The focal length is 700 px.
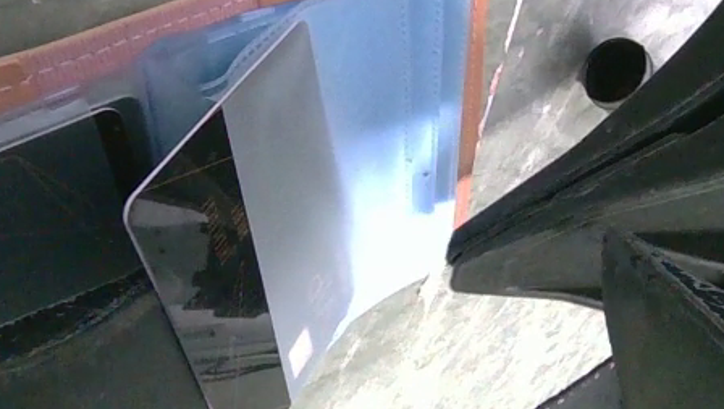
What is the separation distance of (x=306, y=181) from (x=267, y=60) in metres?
0.03

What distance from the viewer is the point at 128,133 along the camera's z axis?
123mm

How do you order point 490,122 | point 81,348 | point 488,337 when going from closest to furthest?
point 81,348 < point 490,122 < point 488,337

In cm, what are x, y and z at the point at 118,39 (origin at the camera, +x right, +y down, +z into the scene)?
(-4.0, -2.7, 11.9)

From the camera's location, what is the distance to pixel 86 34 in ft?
0.38

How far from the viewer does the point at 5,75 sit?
0.365ft

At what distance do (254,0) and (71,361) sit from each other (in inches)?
2.82

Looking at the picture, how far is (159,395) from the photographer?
0.11 metres

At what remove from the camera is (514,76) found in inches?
8.06

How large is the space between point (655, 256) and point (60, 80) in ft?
0.34

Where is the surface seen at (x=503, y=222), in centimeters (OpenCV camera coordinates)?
(3.4, 0.4, 16.3)

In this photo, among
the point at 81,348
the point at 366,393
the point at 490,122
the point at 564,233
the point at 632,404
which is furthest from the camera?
the point at 366,393

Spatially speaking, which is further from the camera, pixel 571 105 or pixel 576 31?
pixel 571 105

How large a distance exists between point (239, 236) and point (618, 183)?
0.261 feet

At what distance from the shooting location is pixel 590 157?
15.5 centimetres

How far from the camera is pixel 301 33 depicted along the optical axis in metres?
0.13

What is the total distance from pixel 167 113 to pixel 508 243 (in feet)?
0.26

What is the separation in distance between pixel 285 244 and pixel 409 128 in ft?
0.14

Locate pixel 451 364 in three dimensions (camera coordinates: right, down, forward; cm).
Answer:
(3.5, 6.1, 27.1)

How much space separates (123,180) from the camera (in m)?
0.13

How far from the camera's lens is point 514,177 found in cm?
23.4

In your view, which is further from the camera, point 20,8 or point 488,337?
point 488,337
